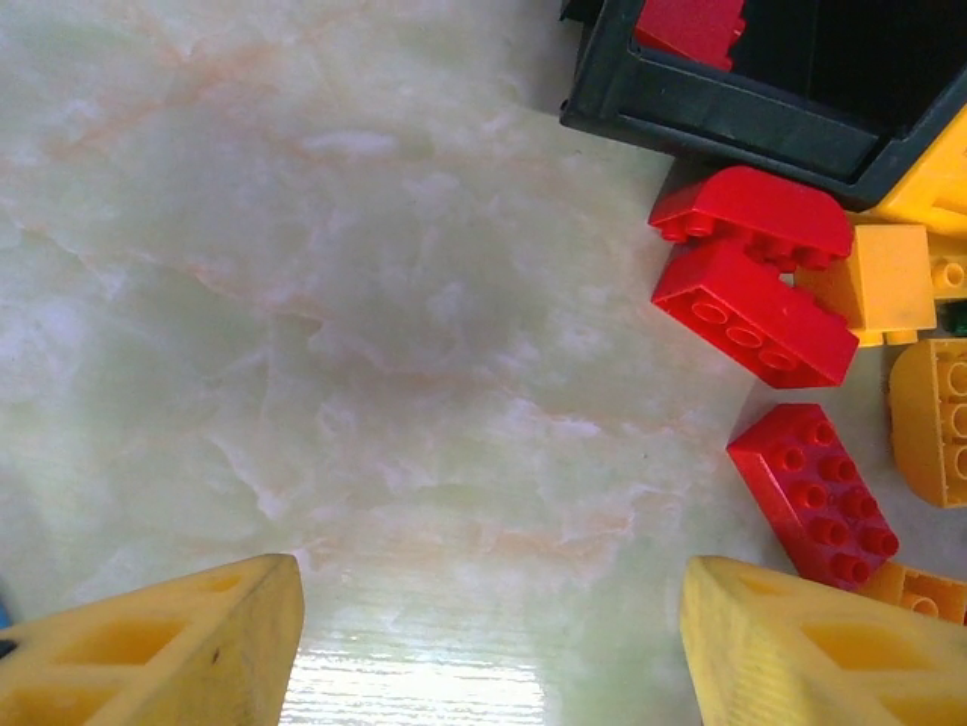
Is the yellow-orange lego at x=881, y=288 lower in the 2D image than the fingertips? no
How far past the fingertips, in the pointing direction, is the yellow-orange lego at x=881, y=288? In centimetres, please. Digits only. 12.9
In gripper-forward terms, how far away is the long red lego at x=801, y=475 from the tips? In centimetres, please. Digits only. 9.7
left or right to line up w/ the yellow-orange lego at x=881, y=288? right
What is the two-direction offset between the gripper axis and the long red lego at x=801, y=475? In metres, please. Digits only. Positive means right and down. [0.110, 0.065]
